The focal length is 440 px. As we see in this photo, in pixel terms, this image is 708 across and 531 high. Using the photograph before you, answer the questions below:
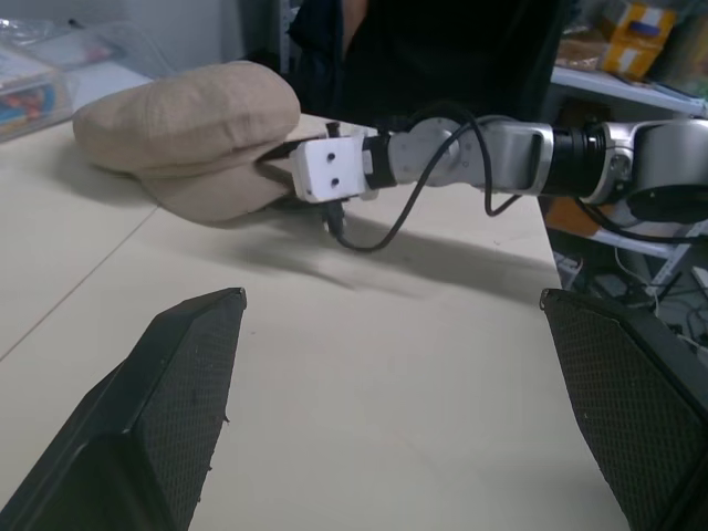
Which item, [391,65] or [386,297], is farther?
[391,65]

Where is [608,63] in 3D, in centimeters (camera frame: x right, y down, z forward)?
(68.4, -54.9, 115.1)

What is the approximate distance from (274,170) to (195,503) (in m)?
0.413

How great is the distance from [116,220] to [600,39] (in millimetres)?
1286

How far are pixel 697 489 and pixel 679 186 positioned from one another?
1.123ft

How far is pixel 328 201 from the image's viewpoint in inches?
14.67

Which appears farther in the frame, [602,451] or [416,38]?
[416,38]

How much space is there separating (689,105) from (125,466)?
140.7cm

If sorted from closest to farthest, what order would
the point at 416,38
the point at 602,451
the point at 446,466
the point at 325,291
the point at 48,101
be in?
1. the point at 602,451
2. the point at 446,466
3. the point at 325,291
4. the point at 48,101
5. the point at 416,38

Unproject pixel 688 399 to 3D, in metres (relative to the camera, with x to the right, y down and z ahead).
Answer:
(0.047, 0.018, 0.060)

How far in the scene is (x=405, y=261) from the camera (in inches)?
16.57

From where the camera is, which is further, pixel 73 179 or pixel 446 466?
pixel 73 179

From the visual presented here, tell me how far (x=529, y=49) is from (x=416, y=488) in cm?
83.7

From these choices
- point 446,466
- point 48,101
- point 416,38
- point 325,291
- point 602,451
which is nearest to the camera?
point 602,451

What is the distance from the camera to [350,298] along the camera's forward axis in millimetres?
374

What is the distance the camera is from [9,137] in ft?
1.616

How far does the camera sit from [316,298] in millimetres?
369

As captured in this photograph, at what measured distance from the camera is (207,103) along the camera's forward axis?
0.423 m

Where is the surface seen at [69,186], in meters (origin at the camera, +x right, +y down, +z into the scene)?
(-0.294, -0.085, 0.445)

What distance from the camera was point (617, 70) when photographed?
1.154 m

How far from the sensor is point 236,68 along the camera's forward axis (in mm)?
463

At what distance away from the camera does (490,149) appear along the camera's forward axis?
13.64 inches

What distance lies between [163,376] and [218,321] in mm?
22
